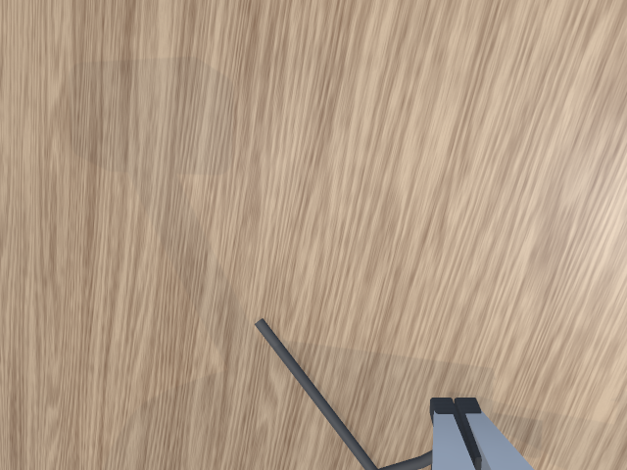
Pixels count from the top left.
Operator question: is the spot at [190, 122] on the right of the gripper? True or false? false
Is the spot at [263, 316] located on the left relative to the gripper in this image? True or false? true
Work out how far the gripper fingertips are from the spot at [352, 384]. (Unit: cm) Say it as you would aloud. four centimetres
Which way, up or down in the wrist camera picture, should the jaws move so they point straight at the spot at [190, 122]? up
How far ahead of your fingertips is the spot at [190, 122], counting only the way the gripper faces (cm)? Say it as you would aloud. five centimetres
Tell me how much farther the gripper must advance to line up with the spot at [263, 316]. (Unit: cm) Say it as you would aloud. three centimetres
